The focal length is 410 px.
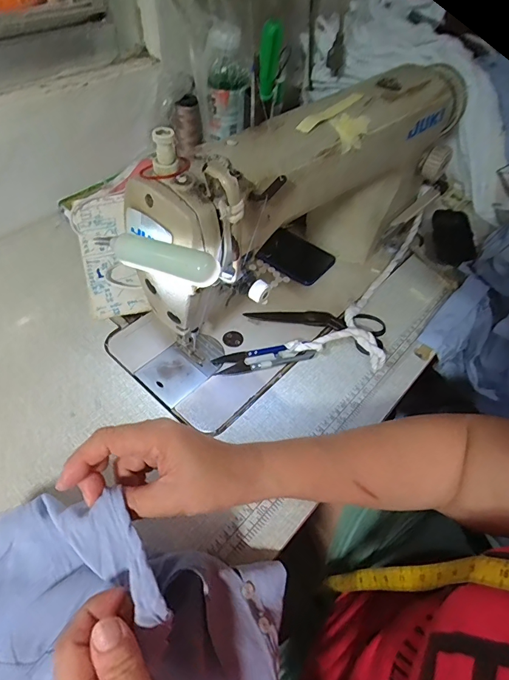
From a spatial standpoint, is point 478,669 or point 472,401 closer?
point 478,669

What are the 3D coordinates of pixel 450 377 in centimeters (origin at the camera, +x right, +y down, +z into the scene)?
(28.4, 5.4, 58.7)

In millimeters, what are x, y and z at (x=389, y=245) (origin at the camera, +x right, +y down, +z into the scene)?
(208, -145, 624)

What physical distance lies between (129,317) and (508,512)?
16.70 inches

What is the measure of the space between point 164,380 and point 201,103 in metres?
0.424

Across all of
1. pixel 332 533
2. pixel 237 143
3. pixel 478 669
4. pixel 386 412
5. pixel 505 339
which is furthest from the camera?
pixel 332 533

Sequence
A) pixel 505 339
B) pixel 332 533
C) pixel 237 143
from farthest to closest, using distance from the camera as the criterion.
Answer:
pixel 332 533
pixel 505 339
pixel 237 143

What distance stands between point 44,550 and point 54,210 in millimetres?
485

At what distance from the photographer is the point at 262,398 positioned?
44.2 cm

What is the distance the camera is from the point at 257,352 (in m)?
0.473

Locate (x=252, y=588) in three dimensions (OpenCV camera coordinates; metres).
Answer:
(-0.002, 0.189, 0.309)

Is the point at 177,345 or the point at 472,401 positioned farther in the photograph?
the point at 472,401

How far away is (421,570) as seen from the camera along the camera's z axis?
1.109 ft

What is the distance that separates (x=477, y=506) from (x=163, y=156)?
1.189 feet

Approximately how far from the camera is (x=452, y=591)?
27.5cm

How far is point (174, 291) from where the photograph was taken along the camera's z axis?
13.47 inches

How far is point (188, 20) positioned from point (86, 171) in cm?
25.4

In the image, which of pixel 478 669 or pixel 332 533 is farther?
pixel 332 533

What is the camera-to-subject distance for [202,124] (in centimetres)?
62.8

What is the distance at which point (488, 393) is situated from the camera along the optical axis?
1.778 ft

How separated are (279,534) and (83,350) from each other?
288 mm

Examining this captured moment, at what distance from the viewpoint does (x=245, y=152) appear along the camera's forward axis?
12.99 inches

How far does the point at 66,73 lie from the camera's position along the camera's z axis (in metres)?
0.554
